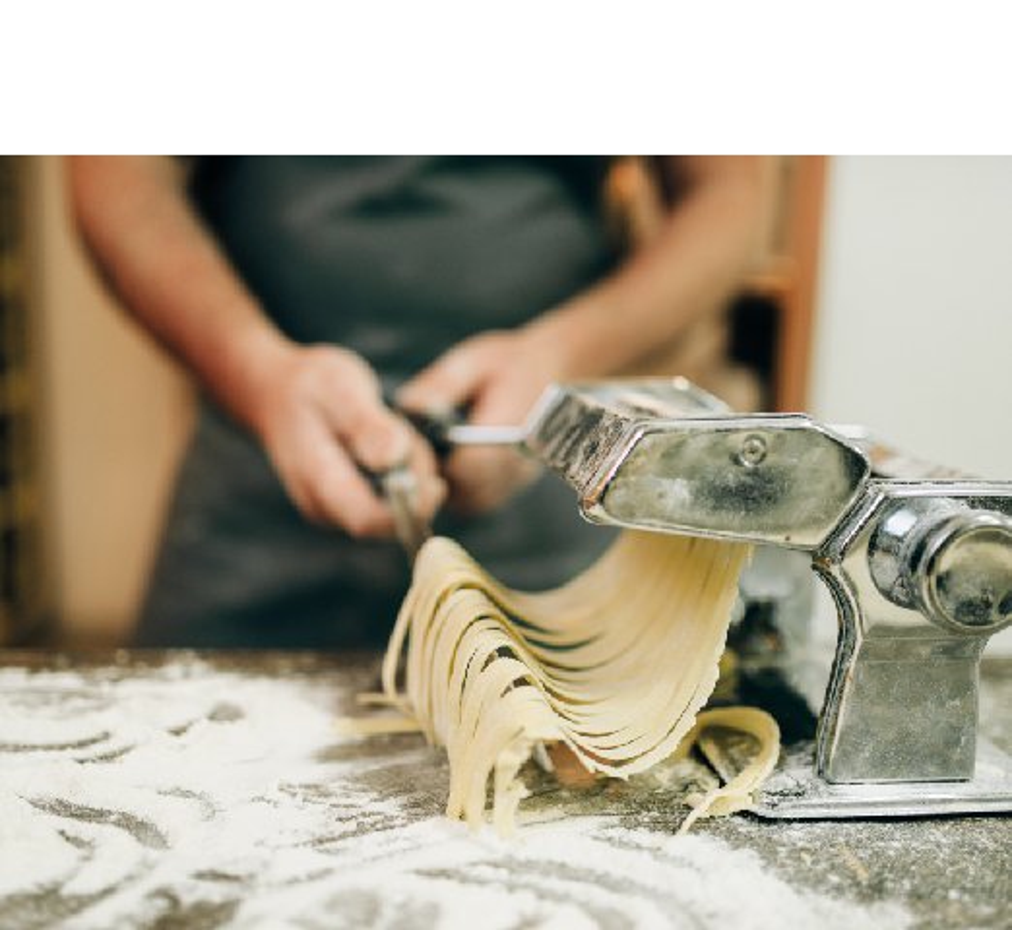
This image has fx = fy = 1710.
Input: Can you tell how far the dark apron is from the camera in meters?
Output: It's about 1.40 m away.
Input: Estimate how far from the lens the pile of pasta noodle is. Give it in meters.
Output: It's roughly 1.01 m from the lens.
